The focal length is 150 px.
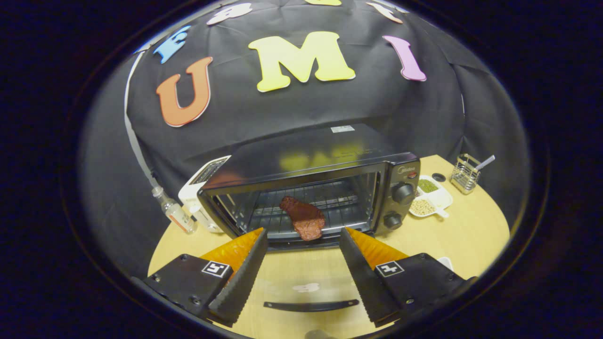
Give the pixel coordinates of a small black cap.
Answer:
(438, 177)

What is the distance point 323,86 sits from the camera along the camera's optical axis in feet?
1.442

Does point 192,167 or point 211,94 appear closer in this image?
point 211,94

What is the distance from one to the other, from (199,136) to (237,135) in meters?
0.172

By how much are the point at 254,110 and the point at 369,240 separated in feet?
1.702

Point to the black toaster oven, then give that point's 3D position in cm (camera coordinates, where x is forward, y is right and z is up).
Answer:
[325,165], at (18.9, 2.4, 0.9)

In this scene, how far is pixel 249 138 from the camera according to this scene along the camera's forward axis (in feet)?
1.626

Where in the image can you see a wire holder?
(465, 173)

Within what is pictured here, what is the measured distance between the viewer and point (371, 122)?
0.505 metres

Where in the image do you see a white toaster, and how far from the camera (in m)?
[190,193], 0.256 m

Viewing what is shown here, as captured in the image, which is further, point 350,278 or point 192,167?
point 192,167

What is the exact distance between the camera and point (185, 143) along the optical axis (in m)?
0.461

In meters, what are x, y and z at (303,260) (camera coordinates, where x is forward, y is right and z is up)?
(0.251, -0.004, -0.203)

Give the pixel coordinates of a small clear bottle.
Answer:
(174, 213)

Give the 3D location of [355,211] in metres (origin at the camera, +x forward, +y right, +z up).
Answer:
(0.291, 0.103, -0.095)

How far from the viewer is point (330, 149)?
234 mm

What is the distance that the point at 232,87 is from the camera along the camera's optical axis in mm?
408

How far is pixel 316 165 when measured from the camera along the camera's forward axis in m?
0.192

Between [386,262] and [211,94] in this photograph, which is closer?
[386,262]

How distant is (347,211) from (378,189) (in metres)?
0.120

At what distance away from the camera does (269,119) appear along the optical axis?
0.478 meters

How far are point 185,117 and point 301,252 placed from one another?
0.658 meters

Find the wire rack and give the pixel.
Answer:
[330, 200]
